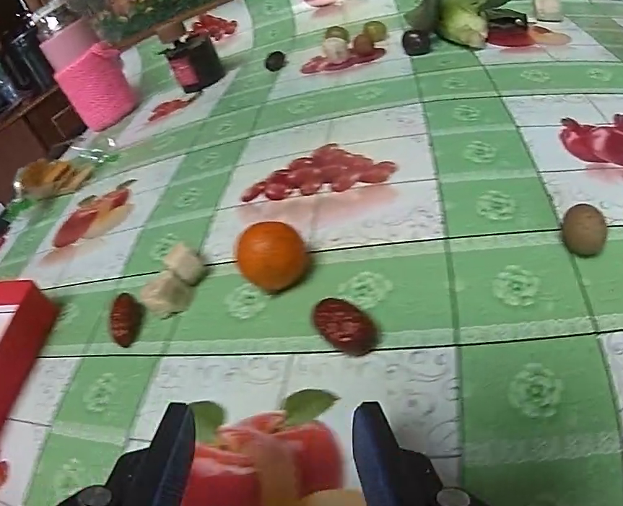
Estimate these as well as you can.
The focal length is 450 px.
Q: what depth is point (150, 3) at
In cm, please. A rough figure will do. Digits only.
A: 119
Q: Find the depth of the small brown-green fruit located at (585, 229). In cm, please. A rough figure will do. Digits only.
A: 16
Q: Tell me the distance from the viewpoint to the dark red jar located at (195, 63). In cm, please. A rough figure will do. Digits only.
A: 46
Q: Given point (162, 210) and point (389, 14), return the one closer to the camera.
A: point (162, 210)
